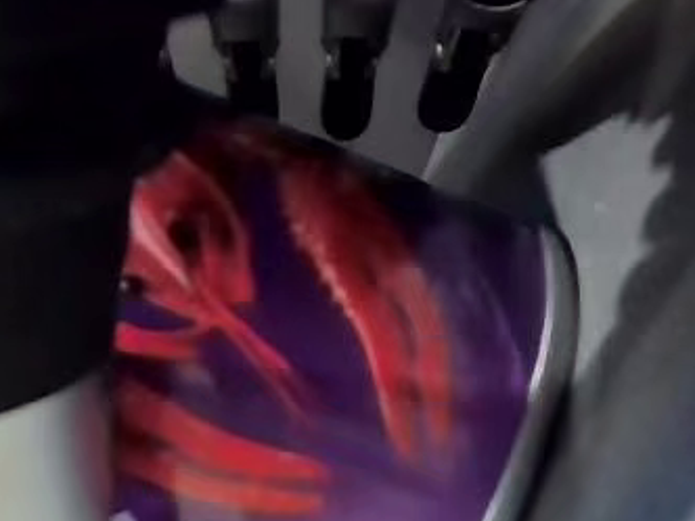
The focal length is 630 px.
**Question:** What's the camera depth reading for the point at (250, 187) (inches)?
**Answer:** 3.3 inches

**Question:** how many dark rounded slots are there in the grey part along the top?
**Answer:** there are three of them.

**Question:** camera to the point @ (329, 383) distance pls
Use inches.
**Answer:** 3.2 inches

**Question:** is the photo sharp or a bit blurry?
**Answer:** it's pretty blurry.

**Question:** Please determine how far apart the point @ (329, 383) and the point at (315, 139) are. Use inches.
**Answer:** 1.5 inches

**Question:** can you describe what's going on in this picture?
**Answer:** it's a close-up of a shiny purple thing with red and orange shapes printed on it and a pale, curved edge on the right. a big black shape covers part of the left side, and there are grey surfaces and shadows around it.

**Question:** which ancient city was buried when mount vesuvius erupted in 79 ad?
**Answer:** pompeii

